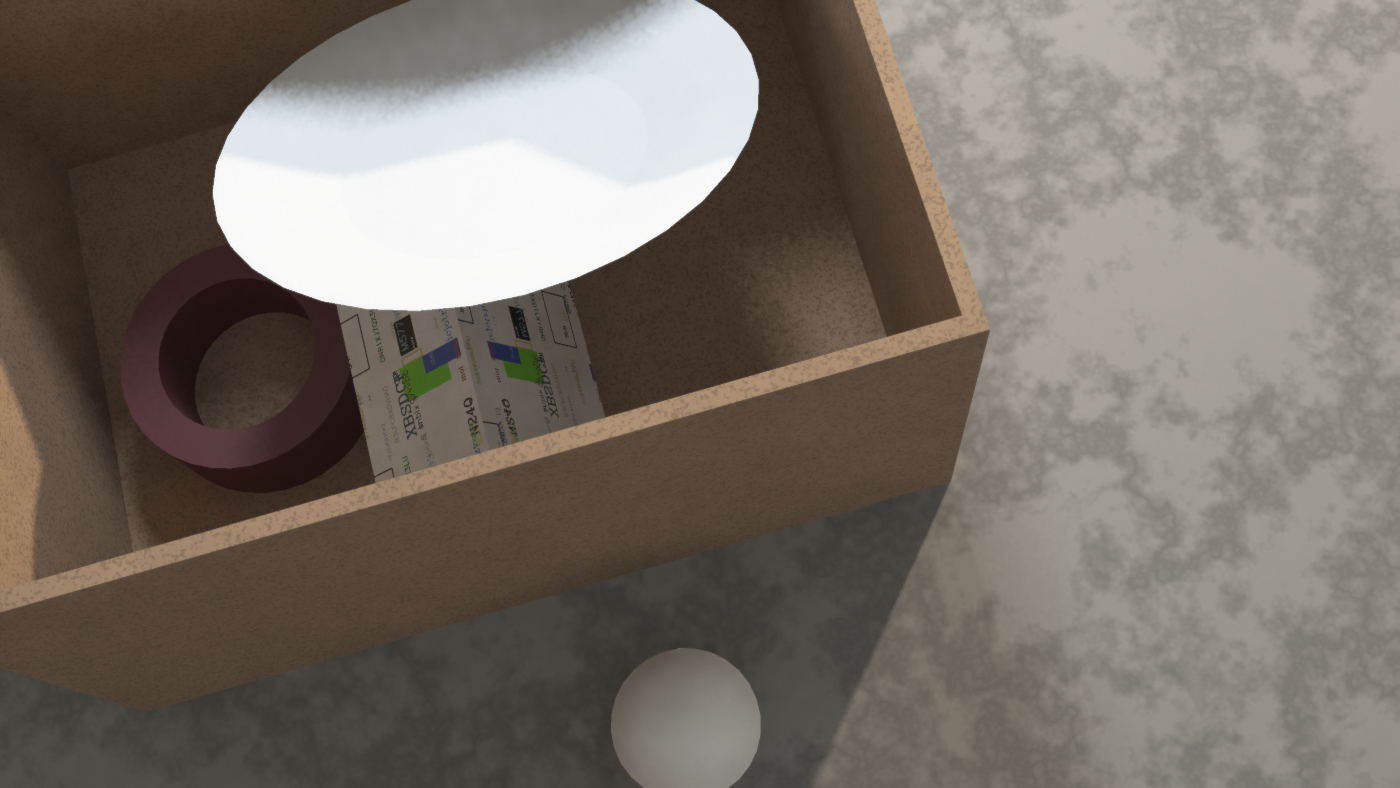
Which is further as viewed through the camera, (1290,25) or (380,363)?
(1290,25)

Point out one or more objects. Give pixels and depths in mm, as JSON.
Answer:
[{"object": "ball", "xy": [686, 721], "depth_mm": 721}]

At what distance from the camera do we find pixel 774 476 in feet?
2.337

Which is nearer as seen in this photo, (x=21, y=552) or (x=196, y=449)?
(x=21, y=552)

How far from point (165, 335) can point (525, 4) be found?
234mm

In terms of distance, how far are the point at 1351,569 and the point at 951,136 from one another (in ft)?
0.938

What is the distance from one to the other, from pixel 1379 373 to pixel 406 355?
459mm

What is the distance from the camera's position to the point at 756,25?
34.95 inches

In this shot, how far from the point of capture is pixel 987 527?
803 millimetres

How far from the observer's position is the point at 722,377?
832mm

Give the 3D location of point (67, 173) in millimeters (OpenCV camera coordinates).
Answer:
(-333, -116, 892)

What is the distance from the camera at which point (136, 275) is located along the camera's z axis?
0.873m

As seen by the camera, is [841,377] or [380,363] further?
[380,363]

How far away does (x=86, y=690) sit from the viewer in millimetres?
737

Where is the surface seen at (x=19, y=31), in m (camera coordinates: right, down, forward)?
(-0.311, -0.166, 0.773)

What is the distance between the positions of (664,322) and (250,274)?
7.95 inches

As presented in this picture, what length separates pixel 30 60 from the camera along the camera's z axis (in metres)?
0.796

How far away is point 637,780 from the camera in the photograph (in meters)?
0.741
